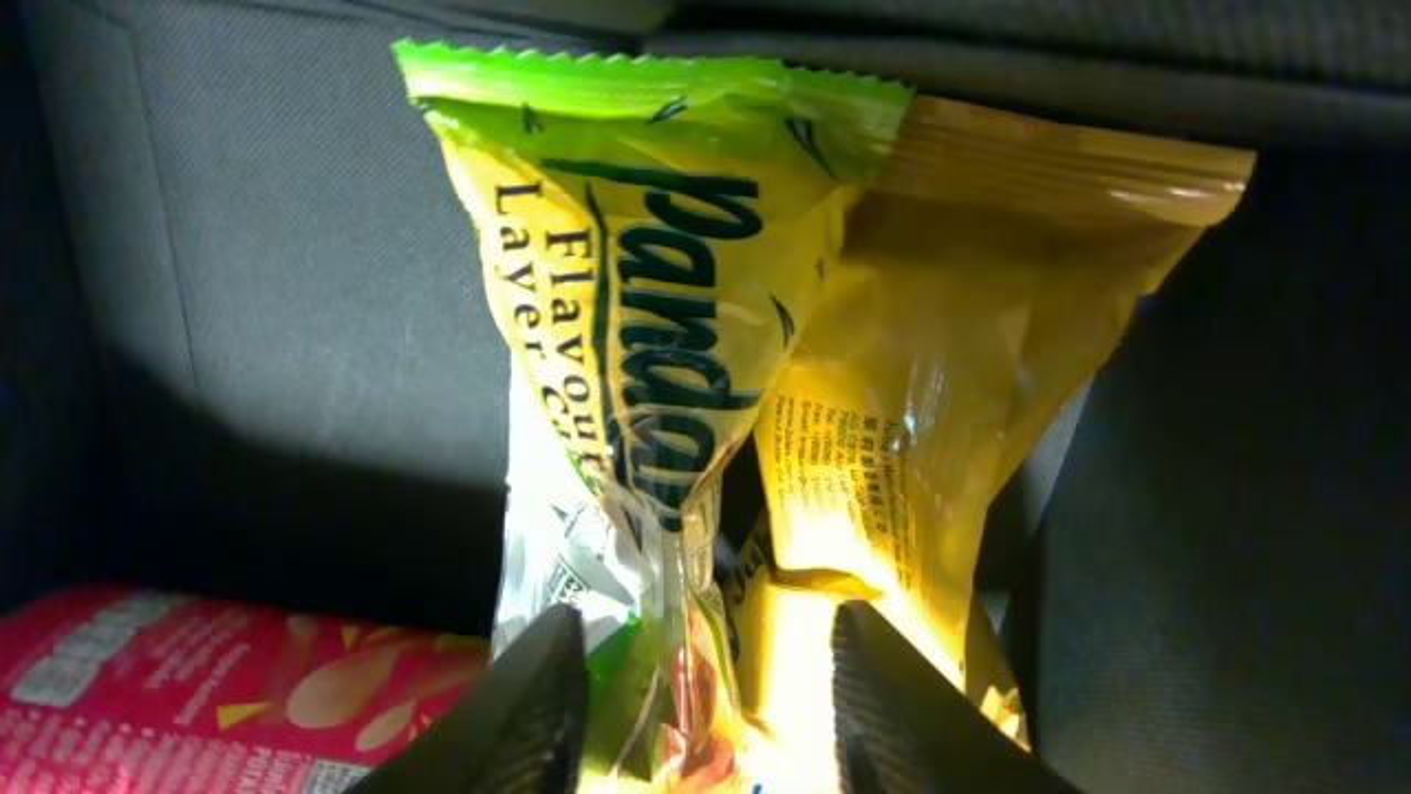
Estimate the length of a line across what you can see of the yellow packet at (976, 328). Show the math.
True size ~ 6.9 cm
Edges: (842, 569), (1089, 128)
Apparent size = sqrt((1089 - 842)**2 + (569 - 128)**2) = 505 px
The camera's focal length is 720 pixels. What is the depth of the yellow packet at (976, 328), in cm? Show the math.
Distance from the camera = focal length * true size / apparent size = 720 * 6.9 / 505 = 9.8 cm
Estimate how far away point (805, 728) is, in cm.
11.7
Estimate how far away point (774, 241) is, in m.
0.082
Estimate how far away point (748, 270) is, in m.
0.083
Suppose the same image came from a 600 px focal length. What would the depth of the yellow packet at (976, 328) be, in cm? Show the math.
Distance from the camera = focal length * true size / apparent size = 600 * 6.9 / 505 = 8.2 cm
